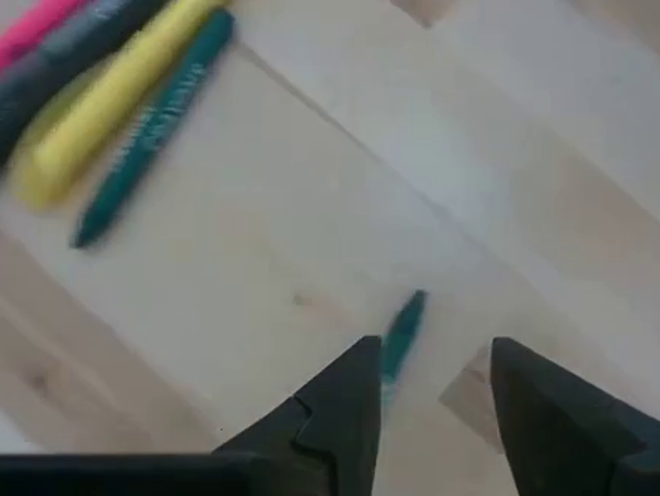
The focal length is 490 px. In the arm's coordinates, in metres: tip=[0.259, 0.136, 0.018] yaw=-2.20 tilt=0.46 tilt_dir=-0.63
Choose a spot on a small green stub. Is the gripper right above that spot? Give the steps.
Small green stub: at (402, 332)
Spot straight below the gripper: (428, 348)
Gap right in the picture ≈ -0.008 m
Gap up in the picture ≈ 0.004 m
Picture right, in the arm's axes = (cos(yaw), sin(yaw)) = (cos(-2.20), sin(-2.20)) = (-0.589, -0.808)
Picture up, in the arm's axes = (-sin(yaw), cos(yaw)) = (0.808, -0.589)
Move = gap right * picture right + gap up * picture up = -0.008 * (-0.589, -0.808) + 0.004 * (0.808, -0.589) = (0.008, 0.004) m
Target = tip + move = (0.259, 0.136) + (0.008, 0.004) = (0.267, 0.140) m
Distance to move = sqrt(0.008^2 + 0.004^2) = 0.009 m
Lined up (within 0.02 m)? 0.009 < 0.02, so yes
